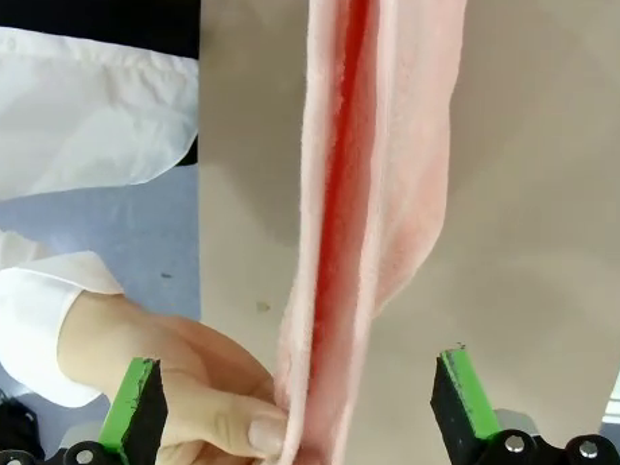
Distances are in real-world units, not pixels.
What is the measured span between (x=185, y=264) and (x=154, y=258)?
14.5cm

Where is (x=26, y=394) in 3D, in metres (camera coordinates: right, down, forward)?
(-1.638, 0.940, 2.398)

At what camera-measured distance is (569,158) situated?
1.656 ft

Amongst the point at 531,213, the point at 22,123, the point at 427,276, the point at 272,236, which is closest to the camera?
the point at 22,123

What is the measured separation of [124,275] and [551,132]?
1758 mm

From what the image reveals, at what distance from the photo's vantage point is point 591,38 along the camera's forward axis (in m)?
0.464

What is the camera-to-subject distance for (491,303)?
57.3 centimetres

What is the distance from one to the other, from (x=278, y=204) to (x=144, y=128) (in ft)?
0.661

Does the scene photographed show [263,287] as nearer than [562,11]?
No

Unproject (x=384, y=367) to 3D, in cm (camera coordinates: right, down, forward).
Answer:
(10.1, 18.2, 63.9)

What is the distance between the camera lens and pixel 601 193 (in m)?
0.500

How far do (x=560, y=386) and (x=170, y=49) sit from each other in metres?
0.672

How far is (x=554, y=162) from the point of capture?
51.2cm

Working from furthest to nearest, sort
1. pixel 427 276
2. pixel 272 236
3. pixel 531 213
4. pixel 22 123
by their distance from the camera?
pixel 272 236 → pixel 427 276 → pixel 531 213 → pixel 22 123

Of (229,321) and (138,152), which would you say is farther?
(229,321)

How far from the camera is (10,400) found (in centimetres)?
246.7

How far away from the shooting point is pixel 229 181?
65.1cm

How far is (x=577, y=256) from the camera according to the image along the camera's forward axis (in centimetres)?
52.5

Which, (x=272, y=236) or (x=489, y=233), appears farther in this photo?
(x=272, y=236)

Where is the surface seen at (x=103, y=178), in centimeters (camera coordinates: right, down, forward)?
(-27.6, -7.2, 61.1)

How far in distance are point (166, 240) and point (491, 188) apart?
145.3 centimetres

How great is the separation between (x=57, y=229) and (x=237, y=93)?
1712 mm

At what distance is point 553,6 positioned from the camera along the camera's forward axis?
47.0 cm
